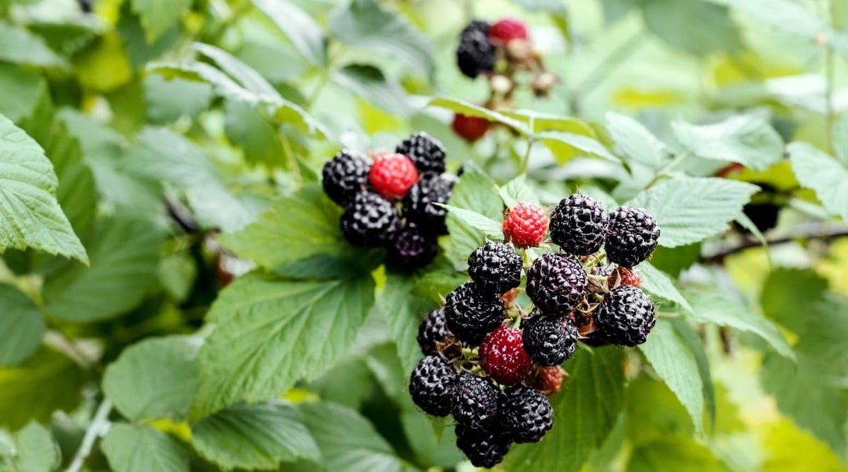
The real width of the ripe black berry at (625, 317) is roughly 1.3 cm.
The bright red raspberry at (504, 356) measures 1.2 cm across.
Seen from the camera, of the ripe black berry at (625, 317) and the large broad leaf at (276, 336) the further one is the large broad leaf.
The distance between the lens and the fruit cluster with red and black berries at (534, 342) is 25.3 cm.
